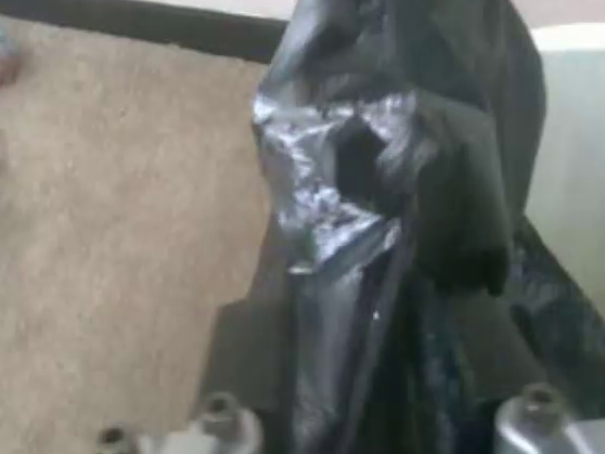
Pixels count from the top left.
how far away is the spot at (63, 268) from the camera in this shot
Report lengths in centimetres.
65 cm
how far away is the spot at (182, 9) from the camera in this shot
Report lengths in centimetres.
74 cm
how far away is the spot at (62, 137) from the camera in this shot
Report lengths in centimetres.
76 cm
how far away is the spot at (95, 172) from the camera in this shot
Report lengths in centimetres.
71 cm
how far away is the spot at (91, 272) from the camera in this shot
Report lengths in centimetres.
64 cm
how far away is the spot at (143, 70) from the camera in this shot
Report lengths in centimetres.
78 cm
